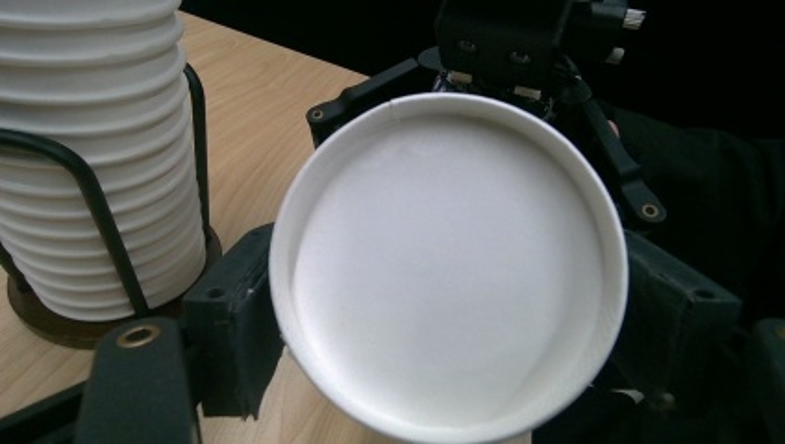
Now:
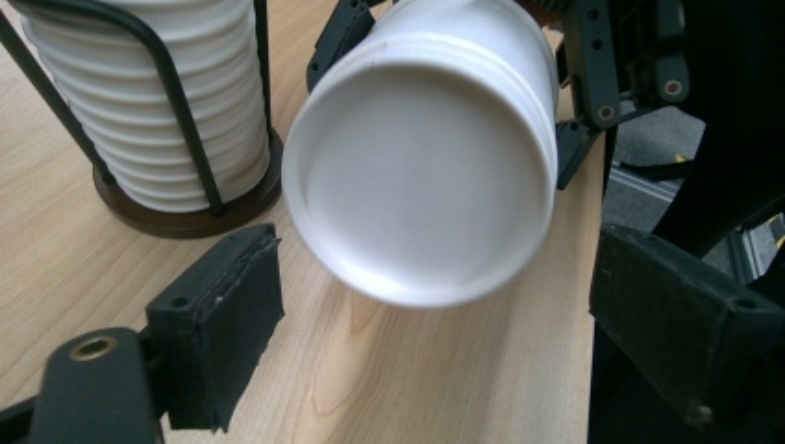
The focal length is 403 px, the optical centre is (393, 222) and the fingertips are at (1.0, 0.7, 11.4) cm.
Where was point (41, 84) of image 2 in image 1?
out of view
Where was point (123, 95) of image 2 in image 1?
[44, 211]
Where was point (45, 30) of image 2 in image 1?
out of view
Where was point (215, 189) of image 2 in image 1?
[141, 296]
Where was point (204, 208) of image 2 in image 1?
[128, 315]
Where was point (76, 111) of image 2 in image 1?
out of view
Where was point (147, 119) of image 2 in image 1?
[68, 233]
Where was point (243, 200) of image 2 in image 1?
[173, 304]
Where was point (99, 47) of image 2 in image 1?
[20, 170]
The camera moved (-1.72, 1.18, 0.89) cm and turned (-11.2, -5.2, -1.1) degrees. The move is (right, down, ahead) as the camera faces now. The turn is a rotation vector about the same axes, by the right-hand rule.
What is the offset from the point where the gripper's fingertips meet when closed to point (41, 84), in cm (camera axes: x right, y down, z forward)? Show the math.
In image 1: out of view, so can't triangulate
Depth ≈ 17.1 cm
Right of the camera ≈ -15.1 cm
Down from the camera ≈ -5.9 cm
Offset = (right, down, depth) - fingertips = (-15.1, -5.9, 17.1) - (1.0, 0.7, 11.4) = (-16.1, -6.6, 5.7) cm
Between the fingers? no
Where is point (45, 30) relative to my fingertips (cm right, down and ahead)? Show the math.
In image 1: out of view, so can't triangulate
Depth ≈ 14.2 cm
Right of the camera = (x - centre x) * depth / focal length = (45 - 393) * 14.2 / 403 = -12.3 cm
Down from the camera = (y - centre y) * depth / focal length = (30 - 222) * 14.2 / 403 = -6.8 cm
Offset = (right, down, depth) - fingertips = (-12.3, -6.8, 14.2) - (1.0, 0.7, 11.4) = (-13.3, -7.5, 2.8) cm
Between the fingers? no
